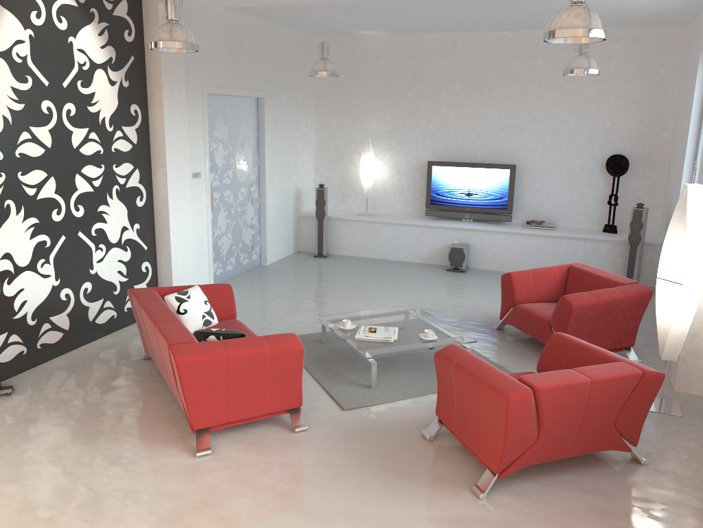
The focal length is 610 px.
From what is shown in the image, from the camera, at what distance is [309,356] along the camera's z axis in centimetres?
576

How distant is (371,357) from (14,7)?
402 cm

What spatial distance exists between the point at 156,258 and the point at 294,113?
153 inches

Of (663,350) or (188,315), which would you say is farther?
(188,315)

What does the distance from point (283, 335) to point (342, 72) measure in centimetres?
678

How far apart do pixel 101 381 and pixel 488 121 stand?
22.3ft

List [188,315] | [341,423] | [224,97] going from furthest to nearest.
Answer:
1. [224,97]
2. [188,315]
3. [341,423]

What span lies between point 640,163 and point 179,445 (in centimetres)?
753

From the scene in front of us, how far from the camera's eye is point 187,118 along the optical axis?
6788mm

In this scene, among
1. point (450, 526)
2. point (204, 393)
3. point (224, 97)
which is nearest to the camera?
point (450, 526)

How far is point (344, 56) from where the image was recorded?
9.99m

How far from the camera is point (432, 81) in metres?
9.57

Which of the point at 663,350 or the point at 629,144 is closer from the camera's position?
the point at 663,350

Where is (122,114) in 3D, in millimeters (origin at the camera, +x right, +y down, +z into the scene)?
(-2304, -1502, 6126)

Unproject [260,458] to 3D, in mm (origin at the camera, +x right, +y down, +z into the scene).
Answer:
(-604, 1292, 4041)

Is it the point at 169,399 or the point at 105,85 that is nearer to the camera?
the point at 169,399

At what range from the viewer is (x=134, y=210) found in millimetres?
6424

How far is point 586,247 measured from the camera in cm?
870

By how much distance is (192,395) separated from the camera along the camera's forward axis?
13.3 feet

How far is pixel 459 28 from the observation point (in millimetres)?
8843

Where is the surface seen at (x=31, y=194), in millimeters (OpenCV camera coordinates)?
(-2737, -596, 5204)

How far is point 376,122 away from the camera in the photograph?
32.9 ft

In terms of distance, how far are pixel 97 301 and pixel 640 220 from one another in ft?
22.0
